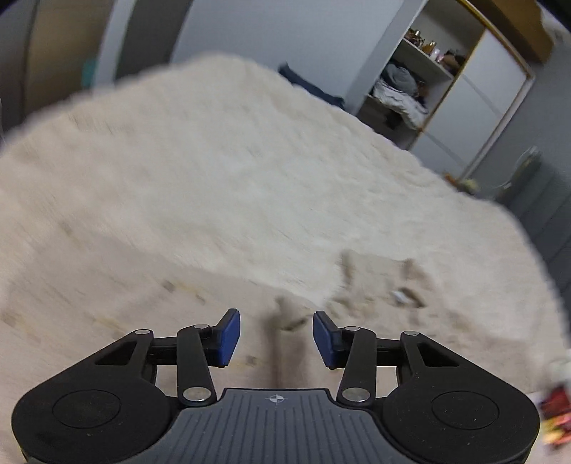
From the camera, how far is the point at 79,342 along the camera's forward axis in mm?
157

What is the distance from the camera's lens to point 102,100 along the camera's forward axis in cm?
41.0

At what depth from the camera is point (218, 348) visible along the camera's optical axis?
0.315ft

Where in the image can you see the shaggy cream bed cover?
(232, 161)

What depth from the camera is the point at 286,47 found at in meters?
1.774

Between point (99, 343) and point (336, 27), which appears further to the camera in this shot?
point (336, 27)

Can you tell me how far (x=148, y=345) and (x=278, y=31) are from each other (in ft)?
8.095

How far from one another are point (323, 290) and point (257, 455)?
12.69 inches

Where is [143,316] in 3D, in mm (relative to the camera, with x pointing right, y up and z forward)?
(-110, -53, 199)

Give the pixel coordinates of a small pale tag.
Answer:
[400, 295]

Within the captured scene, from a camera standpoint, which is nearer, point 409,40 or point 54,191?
point 54,191

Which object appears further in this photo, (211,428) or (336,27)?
(336,27)

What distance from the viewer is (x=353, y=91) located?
6.037 ft

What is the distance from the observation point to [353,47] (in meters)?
1.663

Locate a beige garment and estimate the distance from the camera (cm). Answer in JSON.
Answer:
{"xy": [107, 286], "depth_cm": 19.7}

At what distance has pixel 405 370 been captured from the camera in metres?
0.075

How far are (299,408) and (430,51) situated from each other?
95.73 inches

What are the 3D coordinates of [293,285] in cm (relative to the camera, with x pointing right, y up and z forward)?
(2.0, -4.2, 34.3)

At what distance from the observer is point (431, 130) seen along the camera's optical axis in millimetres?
1726

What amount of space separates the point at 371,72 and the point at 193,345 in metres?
2.262
